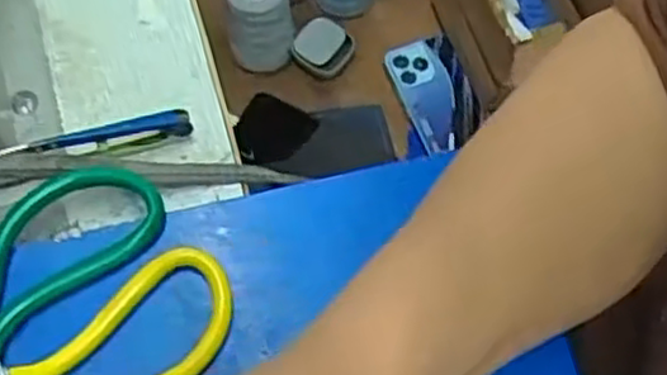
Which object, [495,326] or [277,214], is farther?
[277,214]

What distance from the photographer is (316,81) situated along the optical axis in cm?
92.5

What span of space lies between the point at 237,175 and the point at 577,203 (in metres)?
0.20

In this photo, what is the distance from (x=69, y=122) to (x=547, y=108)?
26.2 centimetres

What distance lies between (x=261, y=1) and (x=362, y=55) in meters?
0.14

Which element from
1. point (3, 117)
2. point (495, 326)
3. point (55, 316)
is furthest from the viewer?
point (3, 117)

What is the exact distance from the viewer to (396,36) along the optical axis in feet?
3.06

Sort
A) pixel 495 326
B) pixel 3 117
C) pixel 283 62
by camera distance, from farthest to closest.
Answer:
pixel 283 62
pixel 3 117
pixel 495 326

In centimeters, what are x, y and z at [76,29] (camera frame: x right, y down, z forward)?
(-14.0, -8.5, 48.0)

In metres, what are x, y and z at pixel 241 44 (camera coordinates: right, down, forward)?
(-0.092, -0.142, 0.881)

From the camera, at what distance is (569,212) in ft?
1.00

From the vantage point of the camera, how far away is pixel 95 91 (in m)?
0.46

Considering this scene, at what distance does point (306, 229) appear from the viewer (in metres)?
0.41

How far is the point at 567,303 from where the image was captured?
1.002ft

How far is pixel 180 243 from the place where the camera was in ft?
1.31

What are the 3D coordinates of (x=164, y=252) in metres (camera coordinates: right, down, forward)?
(-0.078, 0.031, 0.397)

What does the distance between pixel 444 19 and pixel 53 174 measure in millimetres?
594

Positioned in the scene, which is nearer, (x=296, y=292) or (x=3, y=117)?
(x=296, y=292)

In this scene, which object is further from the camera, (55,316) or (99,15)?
(99,15)

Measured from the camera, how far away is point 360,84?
0.94m

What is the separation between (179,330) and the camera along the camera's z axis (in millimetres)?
394

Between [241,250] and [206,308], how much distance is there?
33mm

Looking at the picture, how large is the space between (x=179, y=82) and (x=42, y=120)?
73 mm
